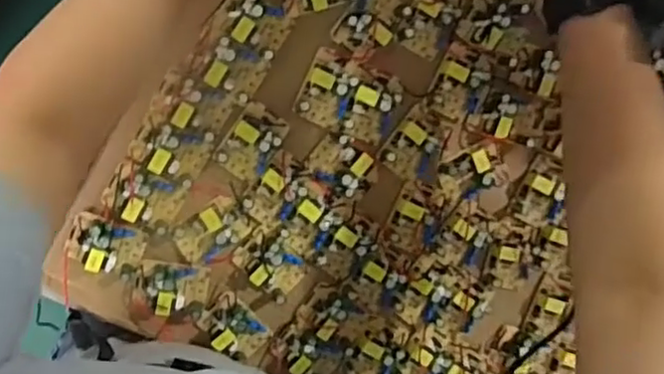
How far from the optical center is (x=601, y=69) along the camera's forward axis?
0.377m

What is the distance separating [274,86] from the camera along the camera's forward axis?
44.9 cm

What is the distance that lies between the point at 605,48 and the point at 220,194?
25.6cm

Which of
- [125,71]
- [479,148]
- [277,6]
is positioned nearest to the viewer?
[125,71]

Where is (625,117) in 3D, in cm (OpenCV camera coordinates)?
(15.6, -3.8, 36.9)

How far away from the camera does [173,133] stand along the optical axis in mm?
423

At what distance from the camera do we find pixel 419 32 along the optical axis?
468mm

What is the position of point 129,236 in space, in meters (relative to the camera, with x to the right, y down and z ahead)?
(-0.142, 0.034, 0.439)

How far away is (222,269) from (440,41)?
229mm

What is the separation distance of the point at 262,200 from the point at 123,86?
16.9 centimetres

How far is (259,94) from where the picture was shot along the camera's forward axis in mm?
447

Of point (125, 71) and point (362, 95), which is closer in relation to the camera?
point (125, 71)

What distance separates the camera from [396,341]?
0.507 m

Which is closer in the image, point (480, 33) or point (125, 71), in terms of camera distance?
point (125, 71)

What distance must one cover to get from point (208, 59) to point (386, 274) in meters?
0.204

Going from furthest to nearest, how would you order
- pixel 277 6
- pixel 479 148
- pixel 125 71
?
pixel 479 148, pixel 277 6, pixel 125 71

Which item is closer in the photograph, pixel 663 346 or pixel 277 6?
pixel 663 346

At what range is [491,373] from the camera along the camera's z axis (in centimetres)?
53.2

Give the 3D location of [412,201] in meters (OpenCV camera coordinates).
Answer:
(0.057, 0.010, 0.490)

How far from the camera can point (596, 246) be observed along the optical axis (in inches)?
14.63

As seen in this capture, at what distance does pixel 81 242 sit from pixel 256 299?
0.444 feet

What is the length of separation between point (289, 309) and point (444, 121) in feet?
0.594

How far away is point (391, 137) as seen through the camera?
18.84 inches
